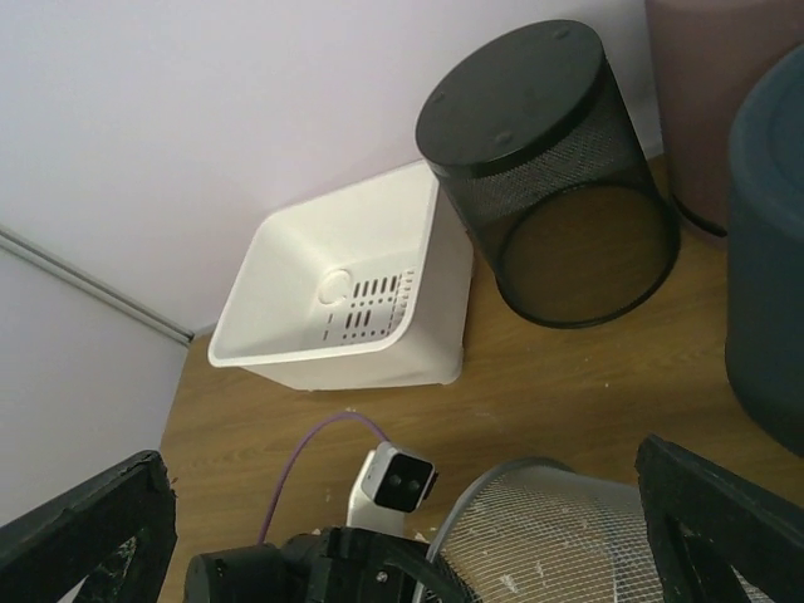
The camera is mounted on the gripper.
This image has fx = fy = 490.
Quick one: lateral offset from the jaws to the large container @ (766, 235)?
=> Right 195 millimetres
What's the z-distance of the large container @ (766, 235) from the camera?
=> 262 millimetres
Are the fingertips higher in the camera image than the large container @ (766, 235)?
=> No
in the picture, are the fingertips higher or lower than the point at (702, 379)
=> Lower
